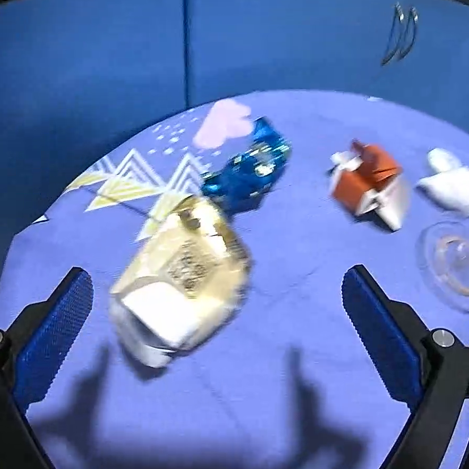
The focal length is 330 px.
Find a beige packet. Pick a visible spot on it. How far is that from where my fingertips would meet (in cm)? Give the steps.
Where the fingertips would meet: pixel (215, 271), depth ~ 13.1 cm
Beige packet: pixel (181, 285), depth ~ 16.1 cm
Forward = object depth - fingertip depth = 16.1 - 13.1 = 3.0 cm
Right of the fingertips ~ -1.7 cm
Down from the fingertips ~ 1.6 cm
Total distance = sqrt(forward**2 + right**2 + down**2) = sqrt(3.0**2 + (-1.7)**2 + 1.6**2) = 3.8 cm
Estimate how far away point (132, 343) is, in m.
0.134
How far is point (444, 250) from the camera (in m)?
0.204
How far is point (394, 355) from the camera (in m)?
0.069
